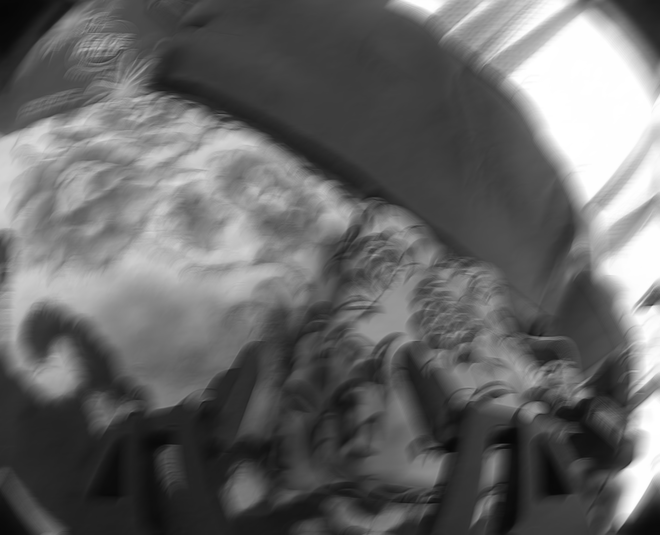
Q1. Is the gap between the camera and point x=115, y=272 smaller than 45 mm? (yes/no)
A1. no

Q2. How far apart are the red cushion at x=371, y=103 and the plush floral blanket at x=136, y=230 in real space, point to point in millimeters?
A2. 433

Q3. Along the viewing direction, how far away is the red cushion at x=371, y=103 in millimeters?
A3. 369

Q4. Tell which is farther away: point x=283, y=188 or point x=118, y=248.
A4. point x=283, y=188

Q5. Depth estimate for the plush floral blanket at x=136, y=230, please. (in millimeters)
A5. 112

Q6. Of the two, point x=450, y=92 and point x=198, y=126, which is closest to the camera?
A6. point x=198, y=126

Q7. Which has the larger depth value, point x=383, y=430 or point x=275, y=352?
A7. point x=275, y=352

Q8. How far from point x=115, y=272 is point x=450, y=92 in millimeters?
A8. 614

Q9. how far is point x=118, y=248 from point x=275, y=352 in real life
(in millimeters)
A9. 108

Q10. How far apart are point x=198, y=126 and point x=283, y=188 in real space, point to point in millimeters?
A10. 136

